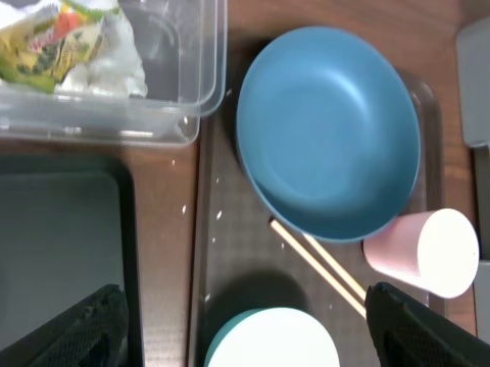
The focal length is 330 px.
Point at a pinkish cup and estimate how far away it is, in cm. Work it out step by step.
Position in the image: (422, 251)
Edge pixels: (409, 284), (438, 210)
Span in the image = √((438 − 409)² + (284 − 210)²) = 79 px
Real span ≈ 7.3 cm
Distance from the camera = focal length × real span / span in the image = 330 × 7.3 / 79 = 30.5 cm
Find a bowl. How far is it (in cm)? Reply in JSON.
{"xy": [327, 127], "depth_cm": 35.9}
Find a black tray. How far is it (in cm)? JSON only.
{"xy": [25, 218], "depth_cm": 25.3}
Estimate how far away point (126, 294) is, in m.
0.27
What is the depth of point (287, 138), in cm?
34.1
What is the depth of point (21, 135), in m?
0.26
